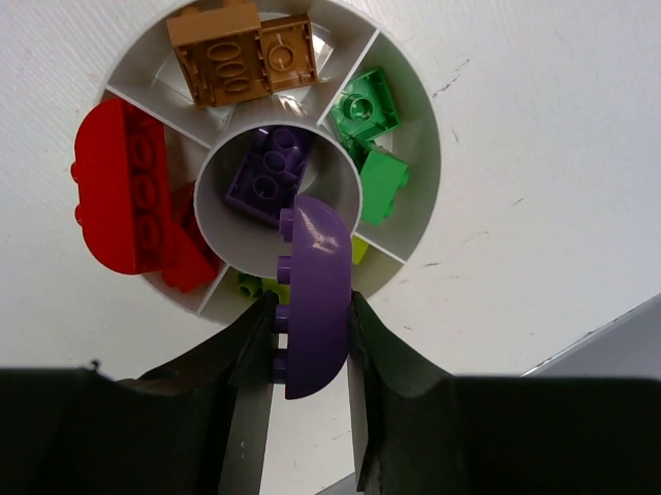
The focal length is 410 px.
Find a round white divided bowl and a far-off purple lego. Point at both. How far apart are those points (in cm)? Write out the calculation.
Round white divided bowl: pixel (205, 129), depth ≈ 17.7 cm
Far-off purple lego: pixel (264, 186), depth ≈ 18.8 cm
Difference across the image ≈ 3.4 cm
Depth difference = 18.8 - 17.7 = 1.1 cm
Straight-line distance = √(difference across the image² + depth difference²) = √(3.4² + 1.1²) = 3.6 cm
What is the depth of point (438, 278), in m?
0.322
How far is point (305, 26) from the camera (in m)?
0.186
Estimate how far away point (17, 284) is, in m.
0.267
